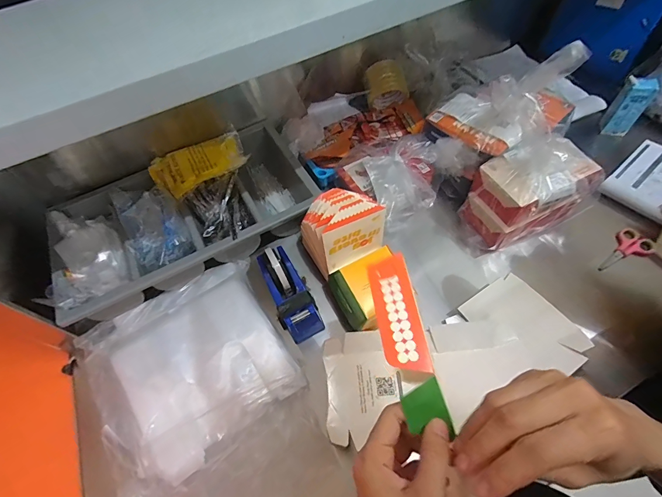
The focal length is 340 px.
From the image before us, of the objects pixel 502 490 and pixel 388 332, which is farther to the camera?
pixel 388 332

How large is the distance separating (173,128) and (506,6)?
103.6 centimetres

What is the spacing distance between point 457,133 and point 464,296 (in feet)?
2.45

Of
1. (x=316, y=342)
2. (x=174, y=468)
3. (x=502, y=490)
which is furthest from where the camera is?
(x=316, y=342)

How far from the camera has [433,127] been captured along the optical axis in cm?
69.9

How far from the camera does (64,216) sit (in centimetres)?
68.1

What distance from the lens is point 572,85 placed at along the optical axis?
0.88m

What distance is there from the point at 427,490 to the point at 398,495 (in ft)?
0.06

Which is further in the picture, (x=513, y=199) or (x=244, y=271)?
(x=244, y=271)

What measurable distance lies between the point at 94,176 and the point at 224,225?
0.33 metres

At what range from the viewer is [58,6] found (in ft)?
1.84

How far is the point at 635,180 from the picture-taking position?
744 mm

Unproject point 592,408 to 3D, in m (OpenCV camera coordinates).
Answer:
(0.150, 0.092, 0.196)

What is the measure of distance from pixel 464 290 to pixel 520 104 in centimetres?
82.1

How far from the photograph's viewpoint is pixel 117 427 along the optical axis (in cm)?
53.1

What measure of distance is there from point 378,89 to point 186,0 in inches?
17.02

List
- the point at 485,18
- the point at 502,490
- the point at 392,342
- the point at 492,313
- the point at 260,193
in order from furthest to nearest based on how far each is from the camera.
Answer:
the point at 485,18, the point at 260,193, the point at 492,313, the point at 392,342, the point at 502,490

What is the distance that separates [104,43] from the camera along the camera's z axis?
0.62m

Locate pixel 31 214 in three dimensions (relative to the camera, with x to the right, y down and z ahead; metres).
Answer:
(-0.556, -0.062, 0.635)

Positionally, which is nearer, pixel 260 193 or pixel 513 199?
pixel 513 199

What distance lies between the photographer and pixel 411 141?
2.263 ft

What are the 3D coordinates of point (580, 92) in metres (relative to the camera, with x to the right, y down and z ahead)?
(0.641, -0.400, 0.878)

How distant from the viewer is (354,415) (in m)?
0.51
